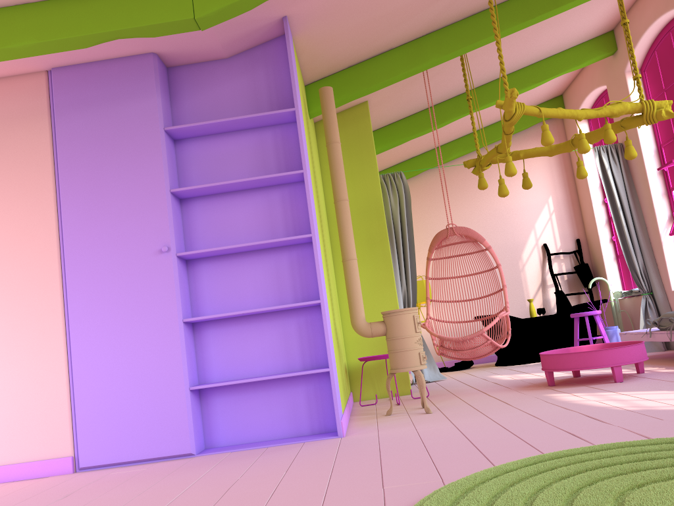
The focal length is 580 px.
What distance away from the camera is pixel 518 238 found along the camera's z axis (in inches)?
373

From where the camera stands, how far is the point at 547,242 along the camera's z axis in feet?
31.0

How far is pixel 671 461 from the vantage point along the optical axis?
207 cm

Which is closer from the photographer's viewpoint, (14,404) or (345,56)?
(14,404)

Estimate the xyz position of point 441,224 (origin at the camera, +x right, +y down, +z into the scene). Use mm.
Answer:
(1721, -580, 9571)

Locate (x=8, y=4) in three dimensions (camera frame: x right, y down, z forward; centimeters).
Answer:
(-201, -156, 358)

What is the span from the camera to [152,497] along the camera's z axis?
9.50 ft

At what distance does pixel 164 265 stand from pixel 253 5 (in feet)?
6.01

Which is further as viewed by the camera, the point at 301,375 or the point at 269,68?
the point at 269,68

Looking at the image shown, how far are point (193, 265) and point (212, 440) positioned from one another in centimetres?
128

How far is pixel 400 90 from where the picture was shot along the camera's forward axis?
6.63 m

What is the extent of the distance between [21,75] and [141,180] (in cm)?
128

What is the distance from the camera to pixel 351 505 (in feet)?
7.45

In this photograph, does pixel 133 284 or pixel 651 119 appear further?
pixel 651 119

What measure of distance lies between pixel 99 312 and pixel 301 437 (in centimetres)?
166

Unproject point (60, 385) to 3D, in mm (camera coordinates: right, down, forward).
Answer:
(-1923, 872, 4066)

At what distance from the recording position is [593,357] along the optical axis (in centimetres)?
481

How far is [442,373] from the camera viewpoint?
27.5 ft

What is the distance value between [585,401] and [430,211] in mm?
5861

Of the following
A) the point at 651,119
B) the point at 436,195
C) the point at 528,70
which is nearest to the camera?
the point at 651,119

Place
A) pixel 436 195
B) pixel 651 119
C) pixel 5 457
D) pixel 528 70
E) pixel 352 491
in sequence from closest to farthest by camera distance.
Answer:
pixel 352 491
pixel 5 457
pixel 651 119
pixel 528 70
pixel 436 195

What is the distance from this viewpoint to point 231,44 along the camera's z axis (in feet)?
14.5

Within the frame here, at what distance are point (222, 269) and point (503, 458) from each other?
2.46 m
